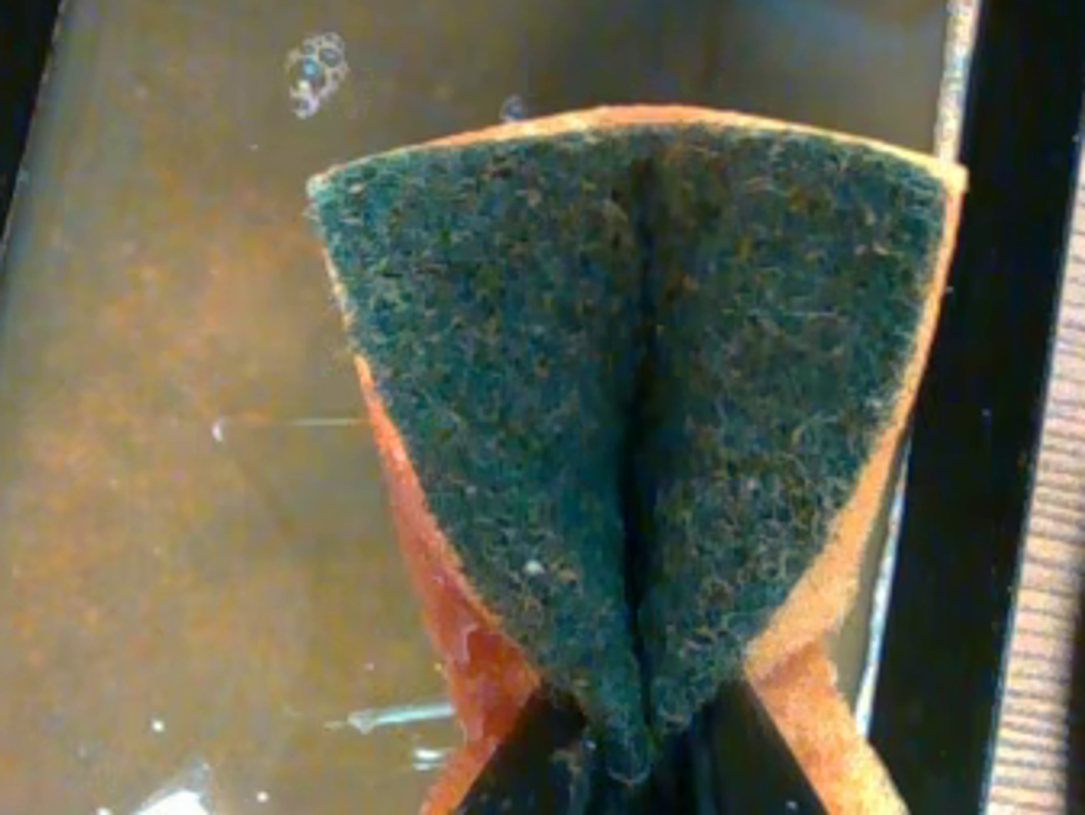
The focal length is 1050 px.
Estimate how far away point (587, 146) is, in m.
0.09
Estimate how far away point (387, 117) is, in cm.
19.5
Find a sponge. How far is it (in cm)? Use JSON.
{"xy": [642, 278], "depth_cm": 9.1}
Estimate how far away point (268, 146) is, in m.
0.19
